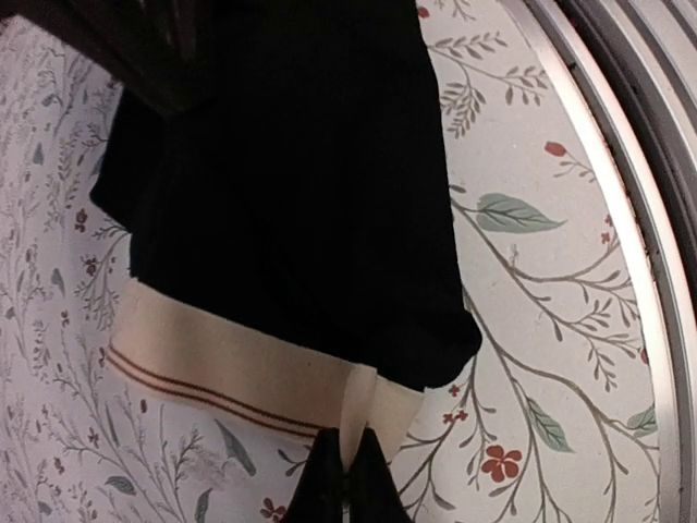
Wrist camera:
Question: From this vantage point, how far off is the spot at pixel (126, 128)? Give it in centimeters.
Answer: 18.9

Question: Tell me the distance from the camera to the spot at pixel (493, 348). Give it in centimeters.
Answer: 12.4

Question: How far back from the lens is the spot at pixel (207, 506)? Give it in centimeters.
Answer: 15.5

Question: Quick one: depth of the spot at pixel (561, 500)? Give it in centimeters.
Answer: 10.7

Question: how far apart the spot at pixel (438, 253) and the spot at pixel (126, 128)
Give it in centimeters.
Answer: 19.2

